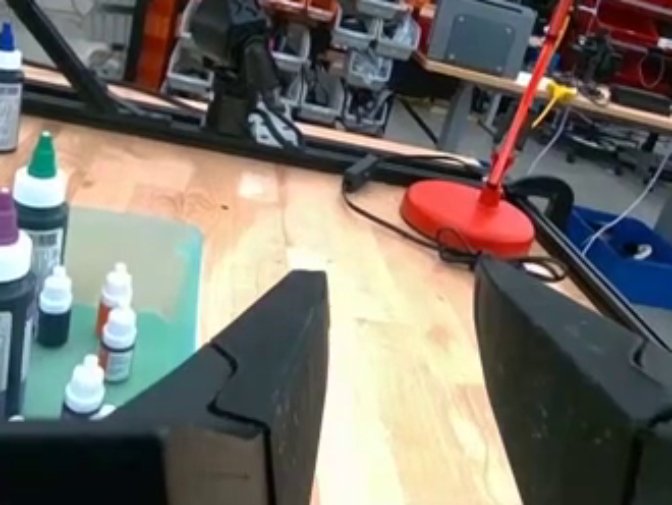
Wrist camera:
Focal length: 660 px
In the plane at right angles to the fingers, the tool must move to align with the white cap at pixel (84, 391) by thirteen centimetres to the left and fifteen centimetres down.
